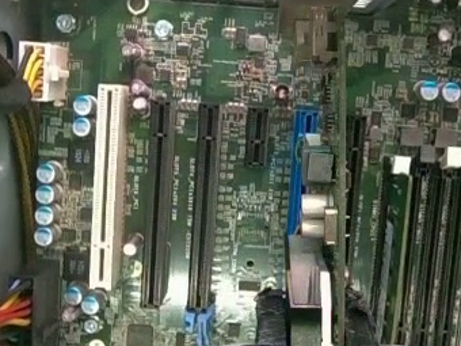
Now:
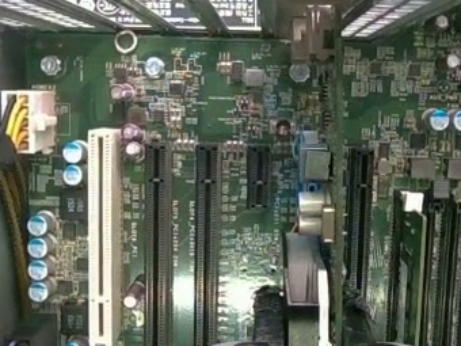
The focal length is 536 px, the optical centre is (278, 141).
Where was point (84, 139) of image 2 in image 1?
[94, 93]
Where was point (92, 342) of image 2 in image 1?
[92, 286]
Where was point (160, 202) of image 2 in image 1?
[163, 156]
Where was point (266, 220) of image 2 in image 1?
[262, 179]
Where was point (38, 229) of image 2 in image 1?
[46, 177]
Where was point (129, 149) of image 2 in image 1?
[136, 104]
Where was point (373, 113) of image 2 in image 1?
[367, 83]
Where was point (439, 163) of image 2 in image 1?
[428, 133]
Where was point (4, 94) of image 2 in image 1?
[22, 44]
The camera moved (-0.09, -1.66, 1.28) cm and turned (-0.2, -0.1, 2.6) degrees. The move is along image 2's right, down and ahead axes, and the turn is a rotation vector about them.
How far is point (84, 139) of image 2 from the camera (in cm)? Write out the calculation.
In image 1: (94, 93)
Lens distortion: small
Corrected for the turn = (94, 93) rotated by (0.2, 0.1, -2.6) degrees = (93, 100)
Parallax in y = 100 - 139 = -39 px
Pixels from centre = 100 - 141 = -41 px
Depth = (focal length · move down - pixels from centre · move ahead) / parallax = (536 · (-1.66) - (-41) · 1.28) / (-39) = (-889.76 - (-52.48)) / (-39) = -837.28 / (-39) = 21.5 cm
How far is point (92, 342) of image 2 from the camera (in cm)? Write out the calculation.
In image 1: (92, 286)
Lens distortion: small
Corrected for the turn = (92, 286) rotated by (0.2, 0.1, -2.6) degrees = (100, 292)
Parallax in y = 292 - 342 = -50 px
Pixels from centre = 292 - 141 = 151 px
Depth = (focal length · move down - pixels from centre · move ahead) / parallax = (536 · (-1.66) - 151 · 1.28) / (-50) = (-889.76 - 193.28) / (-50) = -1083.04 / (-50) = 21.7 cm
